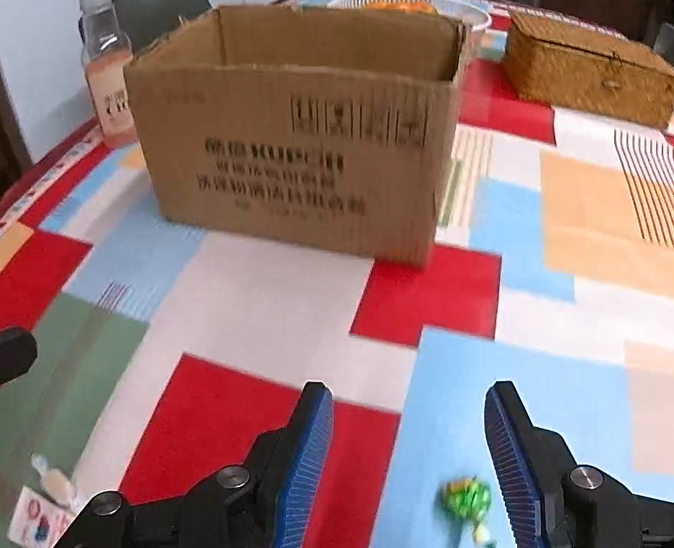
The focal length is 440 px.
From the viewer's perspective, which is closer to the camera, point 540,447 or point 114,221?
point 540,447

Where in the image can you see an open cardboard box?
(301, 139)

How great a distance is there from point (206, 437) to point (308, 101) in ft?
0.677

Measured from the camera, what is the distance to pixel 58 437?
0.243 m

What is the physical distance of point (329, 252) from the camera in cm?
34.3

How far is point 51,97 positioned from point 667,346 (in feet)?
4.205

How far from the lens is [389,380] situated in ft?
0.879

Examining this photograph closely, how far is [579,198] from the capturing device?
383 mm

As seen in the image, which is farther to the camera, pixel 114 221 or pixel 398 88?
pixel 114 221

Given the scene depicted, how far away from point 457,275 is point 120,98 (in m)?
0.412

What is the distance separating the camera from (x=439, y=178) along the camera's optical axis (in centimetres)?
26.2

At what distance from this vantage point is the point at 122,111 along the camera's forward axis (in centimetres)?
44.8

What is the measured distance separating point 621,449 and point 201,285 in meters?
0.314

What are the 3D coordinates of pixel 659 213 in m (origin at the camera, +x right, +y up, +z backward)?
(0.330, 0.064, -0.367)

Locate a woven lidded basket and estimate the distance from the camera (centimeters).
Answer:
(593, 66), 46.5 centimeters

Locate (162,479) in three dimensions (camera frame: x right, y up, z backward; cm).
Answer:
(-10.7, -11.9, -22.9)

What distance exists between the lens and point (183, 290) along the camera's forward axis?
0.325 m

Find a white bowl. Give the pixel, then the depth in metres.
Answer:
(460, 9), 0.647 metres

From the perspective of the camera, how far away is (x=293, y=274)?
330mm

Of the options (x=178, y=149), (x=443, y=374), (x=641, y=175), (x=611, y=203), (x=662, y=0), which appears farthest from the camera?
(x=662, y=0)

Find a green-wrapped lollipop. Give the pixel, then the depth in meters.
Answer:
(467,500), 0.196 meters
